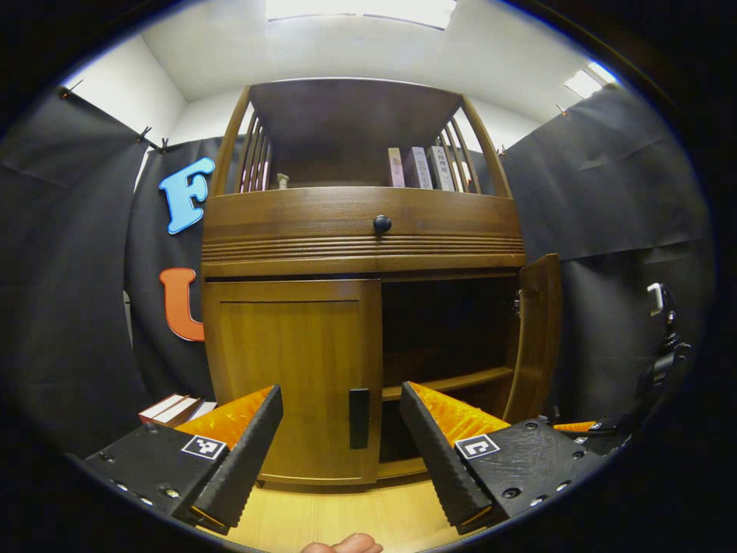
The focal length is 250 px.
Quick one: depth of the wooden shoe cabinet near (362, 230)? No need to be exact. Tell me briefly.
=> The wooden shoe cabinet near (362, 230) has a depth from the camera of 14 inches.
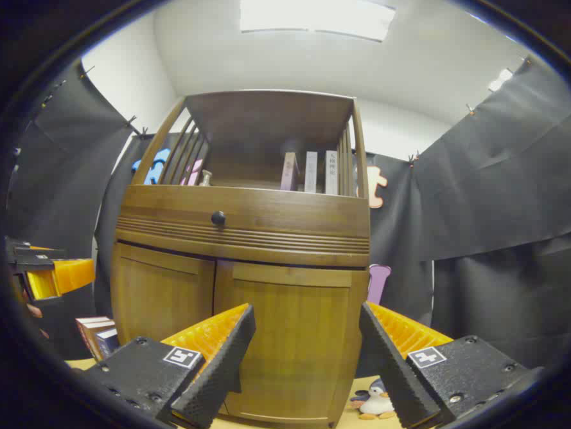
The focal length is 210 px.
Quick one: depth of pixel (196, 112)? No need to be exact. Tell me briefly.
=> Pixel (196, 112) has a depth from the camera of 25 inches.
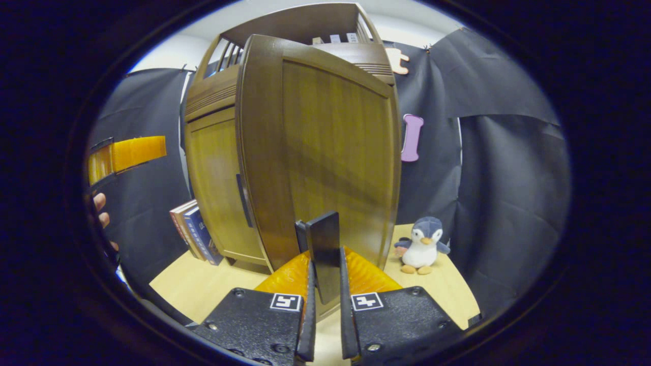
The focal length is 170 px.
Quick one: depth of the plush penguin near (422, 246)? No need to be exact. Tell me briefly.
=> The plush penguin near (422, 246) has a depth from the camera of 16 inches.
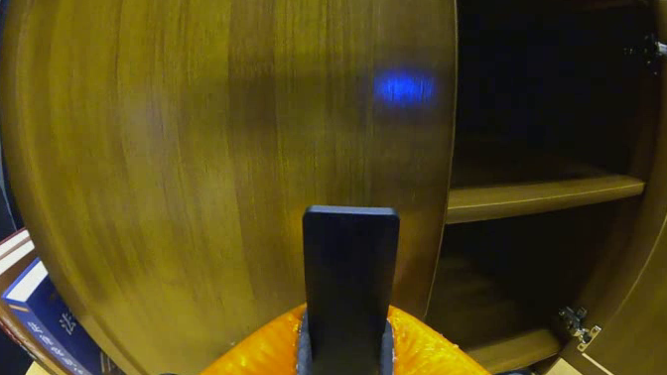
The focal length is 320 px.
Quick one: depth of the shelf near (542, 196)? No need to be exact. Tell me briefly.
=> The shelf near (542, 196) has a depth from the camera of 7 inches.
